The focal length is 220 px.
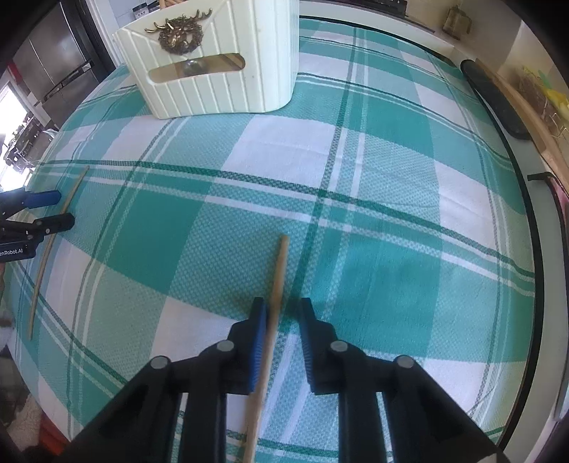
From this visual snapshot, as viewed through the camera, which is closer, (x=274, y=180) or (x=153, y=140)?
(x=274, y=180)

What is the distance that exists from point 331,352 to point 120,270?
15.8cm

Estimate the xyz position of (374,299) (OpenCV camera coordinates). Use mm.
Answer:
(59, 33, 126)

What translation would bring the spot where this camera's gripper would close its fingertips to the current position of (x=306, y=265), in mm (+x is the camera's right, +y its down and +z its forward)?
(14, -25, 5)

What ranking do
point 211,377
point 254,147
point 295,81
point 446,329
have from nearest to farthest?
point 211,377, point 446,329, point 254,147, point 295,81

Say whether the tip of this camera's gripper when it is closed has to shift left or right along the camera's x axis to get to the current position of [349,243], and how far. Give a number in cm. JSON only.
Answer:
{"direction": "right", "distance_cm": 4.4}

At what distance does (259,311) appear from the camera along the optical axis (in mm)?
105

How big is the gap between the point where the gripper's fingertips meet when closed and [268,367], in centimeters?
3.9

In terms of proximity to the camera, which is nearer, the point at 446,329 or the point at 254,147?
the point at 446,329

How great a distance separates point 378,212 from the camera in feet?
0.47

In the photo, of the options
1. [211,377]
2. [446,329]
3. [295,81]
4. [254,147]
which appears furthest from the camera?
[295,81]

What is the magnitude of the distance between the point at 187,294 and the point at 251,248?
0.05m

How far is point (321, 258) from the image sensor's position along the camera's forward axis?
13.5cm

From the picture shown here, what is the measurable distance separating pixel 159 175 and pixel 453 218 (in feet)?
0.83

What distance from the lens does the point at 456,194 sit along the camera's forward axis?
0.15 metres

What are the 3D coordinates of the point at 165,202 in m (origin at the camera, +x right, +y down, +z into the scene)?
(-0.090, -0.034, 0.152)

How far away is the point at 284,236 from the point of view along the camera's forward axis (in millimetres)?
140

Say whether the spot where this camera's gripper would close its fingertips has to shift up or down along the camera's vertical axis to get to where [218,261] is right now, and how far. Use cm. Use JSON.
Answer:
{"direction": "up", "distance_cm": 2.7}

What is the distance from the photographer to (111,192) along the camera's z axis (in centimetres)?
16.0

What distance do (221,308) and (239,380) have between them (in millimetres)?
65

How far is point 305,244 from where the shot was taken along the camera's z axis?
139 millimetres

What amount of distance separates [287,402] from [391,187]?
0.17 metres

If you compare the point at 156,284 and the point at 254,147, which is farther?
the point at 254,147

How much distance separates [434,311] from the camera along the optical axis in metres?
0.12

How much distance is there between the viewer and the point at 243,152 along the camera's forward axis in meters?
0.17

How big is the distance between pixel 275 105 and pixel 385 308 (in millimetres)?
191

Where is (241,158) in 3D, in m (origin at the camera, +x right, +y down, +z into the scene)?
(-0.031, -0.070, 0.163)
